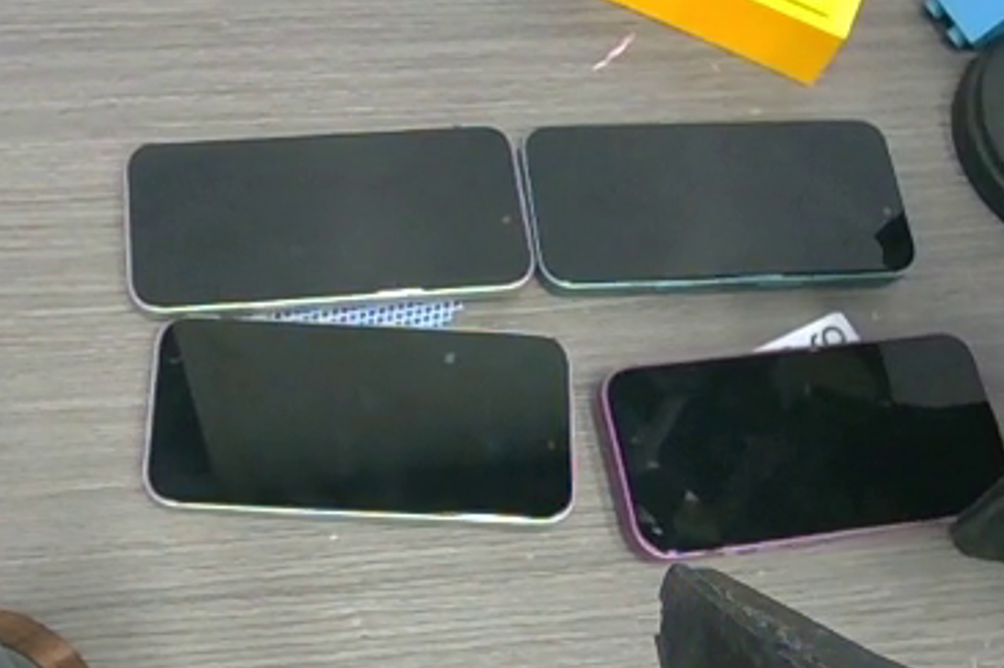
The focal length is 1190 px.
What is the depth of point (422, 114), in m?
0.47
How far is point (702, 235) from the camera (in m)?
0.45
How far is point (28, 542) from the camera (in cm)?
39.7
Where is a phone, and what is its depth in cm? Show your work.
Location: (317, 421)
Edges: (151, 410), (571, 432)
Size in pixels = sqrt((571 - 151)^2 + (432 - 410)^2) = 421 px
Actual size: about 14.6 cm
Depth = focal length * actual size / size in pixels = 1190 * 14.6 / 421 = 41.3 cm
